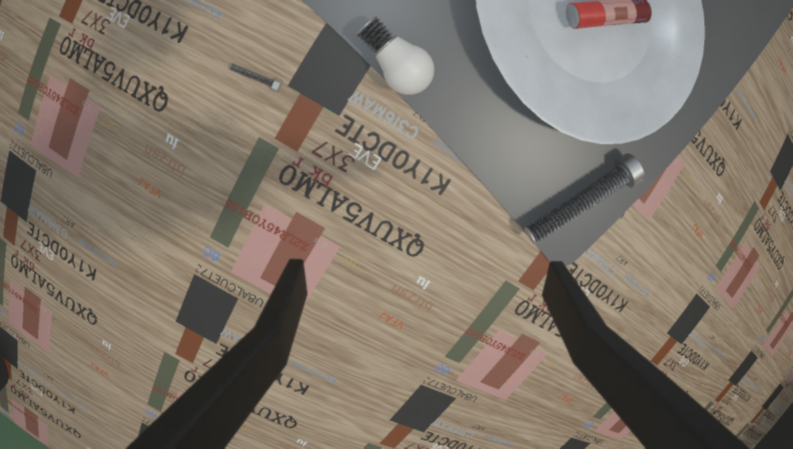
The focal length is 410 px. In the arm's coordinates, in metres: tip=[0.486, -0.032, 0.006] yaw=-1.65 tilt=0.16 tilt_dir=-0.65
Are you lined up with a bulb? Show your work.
Bulb: pixel (398, 59)
Spot straight below the gripper: (397, 189)
Error right in the picture ≈ -0.002 m
Error up in the picture ≈ 0.067 m
Picture right, in the arm's axes = (cos(yaw), sin(yaw)) = (cos(-1.65), sin(-1.65)) = (-0.079, -0.997)
Picture up, in the arm's axes = (-sin(yaw), cos(yaw)) = (0.997, -0.079)
Move = error right × picture right + error up × picture up = -0.002 × (-0.079, -0.997) + 0.067 × (0.997, -0.079) = (0.067, -0.003) m
Goal = tip + move = (0.486, -0.032) + (0.067, -0.003) = (0.553, -0.035) m
Length of the move = √(0.067² + (-0.003)²) = 0.067 m
Lined up (within 0.02 m)? 0.067 ≥ 0.02, so no
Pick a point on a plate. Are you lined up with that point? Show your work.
Plate: pixel (597, 65)
Spot straight below the gripper: (397, 189)
Error right in the picture ≈ 0.108 m
Error up in the picture ≈ 0.074 m
Picture right, in the arm's axes = (cos(yaw), sin(yaw)) = (cos(-1.65), sin(-1.65)) = (-0.079, -0.997)
Picture up, in the arm's axes = (-sin(yaw), cos(yaw)) = (0.997, -0.079)
Move = error right × picture right + error up × picture up = 0.108 × (-0.079, -0.997) + 0.074 × (0.997, -0.079) = (0.065, -0.114) m
Goal = tip + move = (0.486, -0.032) + (0.065, -0.114) = (0.551, -0.146) m
Length of the move = √(0.065² + (-0.114)²) = 0.131 m
Lined up (within 0.02 m)? 0.131 ≥ 0.02, so no
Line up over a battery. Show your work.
Battery: pixel (607, 13)
Spot straight below the gripper: (397, 189)
Error right in the picture ≈ 0.105 m
Error up in the picture ≈ 0.101 m
Picture right, in the arm's axes = (cos(yaw), sin(yaw)) = (cos(-1.65), sin(-1.65)) = (-0.079, -0.997)
Picture up, in the arm's axes = (-sin(yaw), cos(yaw)) = (0.997, -0.079)
Move = error right × picture right + error up × picture up = 0.105 × (-0.079, -0.997) + 0.101 × (0.997, -0.079) = (0.092, -0.113) m
Goal = tip + move = (0.486, -0.032) + (0.092, -0.113) = (0.578, -0.145) m
Length of the move = √(0.092² + (-0.113)²) = 0.146 m
Lined up already (within 0.02 m)? 0.146 ≥ 0.02, so no
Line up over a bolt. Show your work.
Bolt: pixel (258, 78)
Spot straight below the gripper: (397, 189)
Error right in the picture ≈ -0.070 m
Error up in the picture ≈ 0.061 m
Picture right, in the arm's axes = (cos(yaw), sin(yaw)) = (cos(-1.65), sin(-1.65)) = (-0.079, -0.997)
Picture up, in the arm's axes = (-sin(yaw), cos(yaw)) = (0.997, -0.079)
Move = error right × picture right + error up × picture up = -0.070 × (-0.079, -0.997) + 0.061 × (0.997, -0.079) = (0.066, 0.065) m
Goal = tip + move = (0.486, -0.032) + (0.066, 0.065) = (0.552, 0.033) m
Length of the move = √(0.066² + 0.065²) = 0.093 m
Lined up already (within 0.02 m)? 0.093 ≥ 0.02, so no
